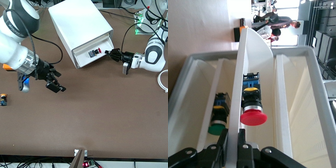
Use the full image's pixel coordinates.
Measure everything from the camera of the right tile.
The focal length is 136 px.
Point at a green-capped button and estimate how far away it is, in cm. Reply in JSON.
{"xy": [218, 117], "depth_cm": 24.4}
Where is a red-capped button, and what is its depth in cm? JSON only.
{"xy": [251, 106], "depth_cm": 17.8}
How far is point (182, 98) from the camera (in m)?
0.275
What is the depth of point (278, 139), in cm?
20.2
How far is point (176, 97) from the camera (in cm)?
27.0
